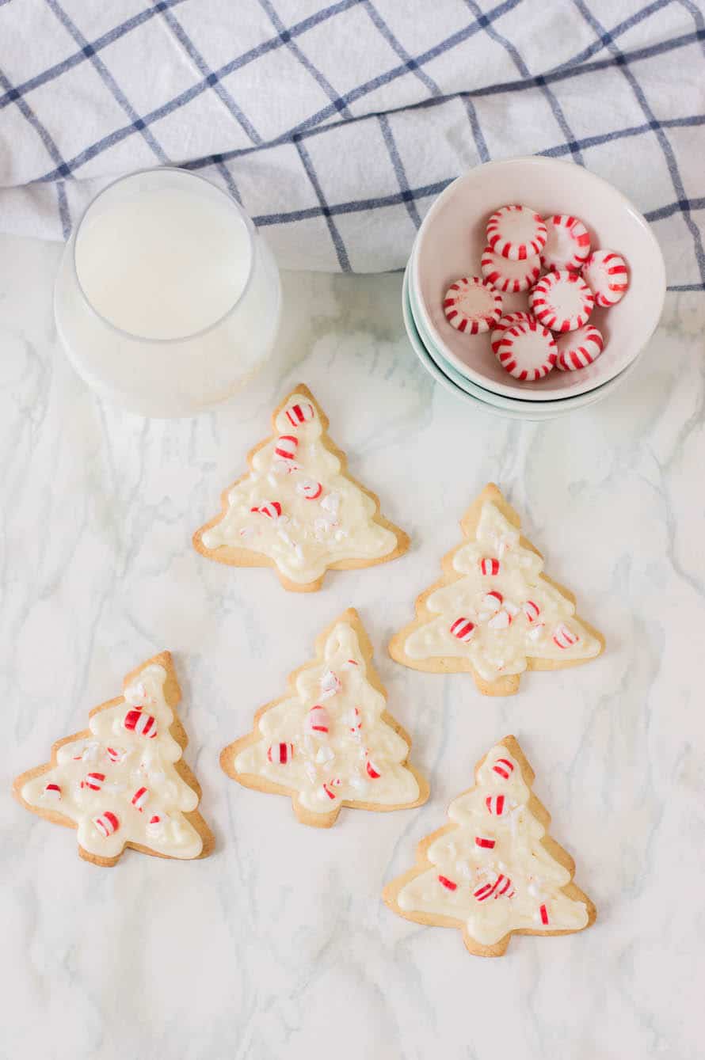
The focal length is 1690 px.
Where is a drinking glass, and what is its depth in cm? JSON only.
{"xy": [166, 294], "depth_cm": 68.4}
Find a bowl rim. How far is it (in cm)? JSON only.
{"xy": [472, 371], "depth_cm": 68.6}
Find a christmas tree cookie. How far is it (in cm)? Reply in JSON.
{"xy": [494, 865], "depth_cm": 71.8}
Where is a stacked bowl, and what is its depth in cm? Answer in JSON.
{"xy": [463, 255], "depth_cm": 72.1}
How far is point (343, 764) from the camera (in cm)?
72.2
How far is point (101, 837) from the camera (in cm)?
71.2
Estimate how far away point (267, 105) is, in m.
0.713
